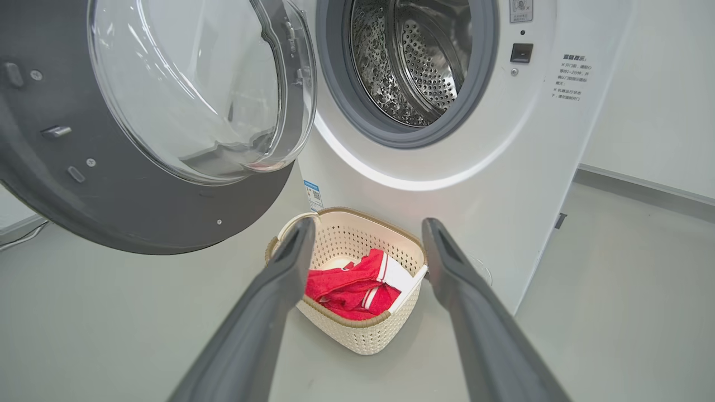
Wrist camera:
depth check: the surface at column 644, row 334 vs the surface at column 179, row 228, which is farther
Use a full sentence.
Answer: Of the surface at column 644, row 334 and the surface at column 179, row 228, the more remote from the camera is the surface at column 644, row 334.
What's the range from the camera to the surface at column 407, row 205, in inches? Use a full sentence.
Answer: The range from the camera to the surface at column 407, row 205 is 21.2 inches.
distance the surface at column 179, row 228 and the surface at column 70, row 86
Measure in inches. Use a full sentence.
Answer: Going straight from the surface at column 179, row 228 to the surface at column 70, row 86 covers 6.2 inches.
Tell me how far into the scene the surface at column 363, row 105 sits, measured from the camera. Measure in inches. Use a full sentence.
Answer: In camera coordinates, the surface at column 363, row 105 has a depth of 21.7 inches.
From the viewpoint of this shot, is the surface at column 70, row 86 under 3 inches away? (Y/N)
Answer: N
